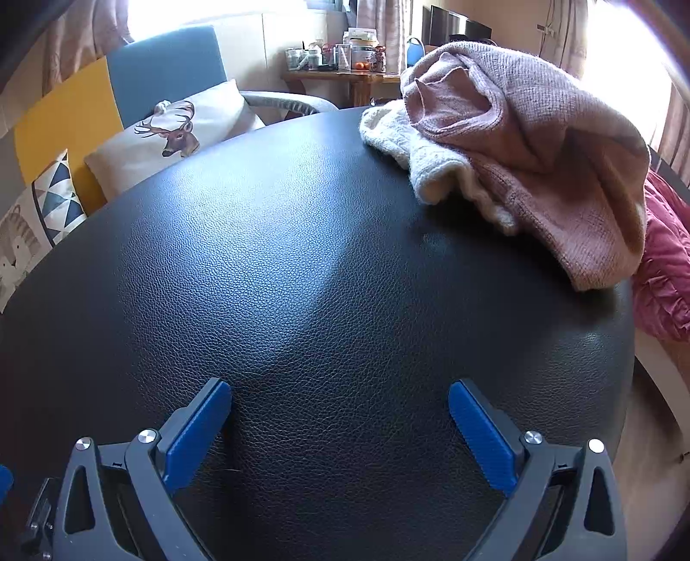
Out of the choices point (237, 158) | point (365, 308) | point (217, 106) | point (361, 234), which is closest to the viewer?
point (365, 308)

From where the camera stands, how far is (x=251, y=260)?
0.544ft

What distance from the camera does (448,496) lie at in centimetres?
8.8

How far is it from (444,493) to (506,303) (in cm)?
11.9

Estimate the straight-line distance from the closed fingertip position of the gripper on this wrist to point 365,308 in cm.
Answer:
3.9

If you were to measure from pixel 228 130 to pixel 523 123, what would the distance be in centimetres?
69.8

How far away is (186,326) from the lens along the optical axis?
0.448ft

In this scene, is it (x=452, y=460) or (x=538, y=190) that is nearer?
(x=452, y=460)

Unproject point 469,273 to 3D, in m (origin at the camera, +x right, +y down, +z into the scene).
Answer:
(0.086, -0.019, 0.161)

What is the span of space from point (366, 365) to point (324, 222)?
0.365 ft

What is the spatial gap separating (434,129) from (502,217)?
0.313 ft

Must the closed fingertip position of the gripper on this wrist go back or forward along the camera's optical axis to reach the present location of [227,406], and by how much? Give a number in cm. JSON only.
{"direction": "back", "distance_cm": 2.2}

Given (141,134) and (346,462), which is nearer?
(346,462)

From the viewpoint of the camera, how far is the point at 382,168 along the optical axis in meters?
0.242

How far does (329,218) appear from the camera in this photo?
7.51 inches

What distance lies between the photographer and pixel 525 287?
15.5cm

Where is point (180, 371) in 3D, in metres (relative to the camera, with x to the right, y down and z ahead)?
(-0.085, 0.037, 0.120)

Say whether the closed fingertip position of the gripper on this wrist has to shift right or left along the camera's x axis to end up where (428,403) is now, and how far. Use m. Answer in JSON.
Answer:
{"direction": "right", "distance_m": 0.041}

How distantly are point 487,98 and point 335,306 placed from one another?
247 mm

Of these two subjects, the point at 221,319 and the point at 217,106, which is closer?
the point at 221,319

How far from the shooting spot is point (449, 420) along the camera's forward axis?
0.109m

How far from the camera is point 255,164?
9.82 inches

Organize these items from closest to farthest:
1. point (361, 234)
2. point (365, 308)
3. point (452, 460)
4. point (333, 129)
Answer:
1. point (452, 460)
2. point (365, 308)
3. point (361, 234)
4. point (333, 129)

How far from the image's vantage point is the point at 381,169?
0.240 m

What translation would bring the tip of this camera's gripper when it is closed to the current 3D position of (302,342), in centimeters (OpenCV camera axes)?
(-2.0, -1.7, 0.4)

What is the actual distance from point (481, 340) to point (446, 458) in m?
0.067

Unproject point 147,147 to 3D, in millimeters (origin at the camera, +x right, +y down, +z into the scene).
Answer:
(-481, -389, 451)
